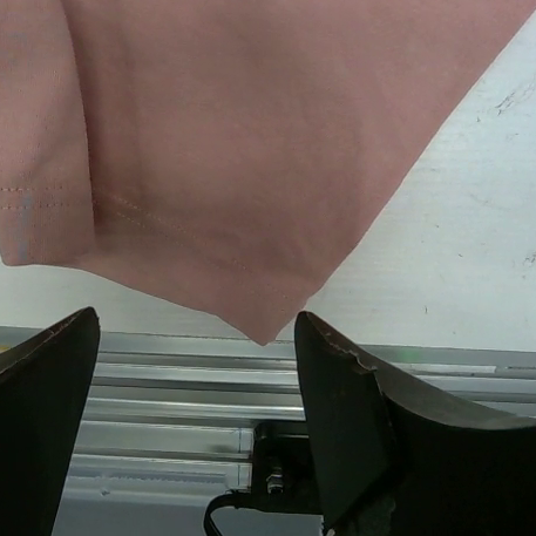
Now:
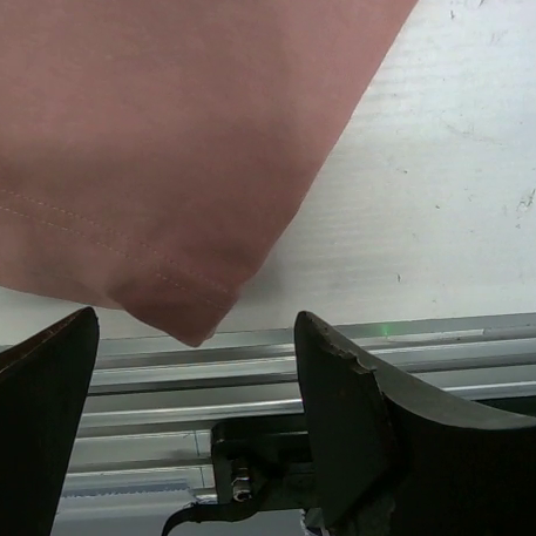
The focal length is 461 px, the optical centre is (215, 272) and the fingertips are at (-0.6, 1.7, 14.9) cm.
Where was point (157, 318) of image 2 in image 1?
[236, 319]
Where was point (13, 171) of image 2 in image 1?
[151, 197]
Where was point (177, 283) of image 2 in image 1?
[256, 292]
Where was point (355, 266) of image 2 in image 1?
[392, 296]
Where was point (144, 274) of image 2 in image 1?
[231, 282]
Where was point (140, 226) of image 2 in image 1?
[234, 246]
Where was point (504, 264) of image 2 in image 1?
[512, 308]
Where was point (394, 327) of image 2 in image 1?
[418, 353]
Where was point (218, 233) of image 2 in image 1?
[294, 256]
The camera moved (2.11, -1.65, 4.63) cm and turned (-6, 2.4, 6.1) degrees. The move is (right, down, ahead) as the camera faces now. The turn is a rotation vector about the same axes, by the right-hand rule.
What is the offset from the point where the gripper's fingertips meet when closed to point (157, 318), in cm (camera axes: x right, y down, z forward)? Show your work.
Match in image 1: (236, 319)
Lens distortion: small
Corrected for the turn = (236, 319) rotated by (6, -2.4, -6.1) degrees = (219, 269)
Shift in x = 219 - 157 = 62 px
Pixels from centre = 219 - 215 = 4 px
Depth = (focal length * move right - pixels from centre * move ahead) / shift = (461 * 2.11 - 4 * 4.63) / 62 = (972.71 - 18.52) / 62 = 954.19 / 62 = 15.4 cm
Right of the camera = (x - centre x) * depth / focal length = (157 - 215) * 15.4 / 461 = -1.9 cm
Down from the camera = (y - centre y) * depth / focal length = (318 - 272) * 15.4 / 461 = 1.5 cm
Offset = (right, down, depth) - fingertips = (-1.9, 1.5, 15.4) - (-0.6, 1.7, 14.9) = (-1.3, -0.2, 0.5) cm
If I closed now, would that point be between the fingertips? yes
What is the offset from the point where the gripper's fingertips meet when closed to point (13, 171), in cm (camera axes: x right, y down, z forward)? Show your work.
Match in image 1: (151, 197)
Lens distortion: small
Corrected for the turn = (151, 197) rotated by (6, -2.4, -6.1) degrees = (119, 154)
Shift in x = 119 - 13 = 106 px
Pixels from centre = 119 - 215 = -96 px
Depth = (focal length * move right - pixels from centre * move ahead) / shift = (461 * 2.11 - (-96) * 4.63) / 106 = (972.71 - (-444.48)) / 106 = 1417.19 / 106 = 13.4 cm
Right of the camera = (x - centre x) * depth / focal length = (13 - 215) * 13.4 / 461 = -5.9 cm
Down from the camera = (y - centre y) * depth / focal length = (171 - 272) * 13.4 / 461 = -2.9 cm
Offset = (right, down, depth) - fingertips = (-5.9, -2.9, 13.4) - (-0.6, 1.7, 14.9) = (-5.3, -4.6, -1.5) cm
If I closed now, would that point be between the fingertips? no
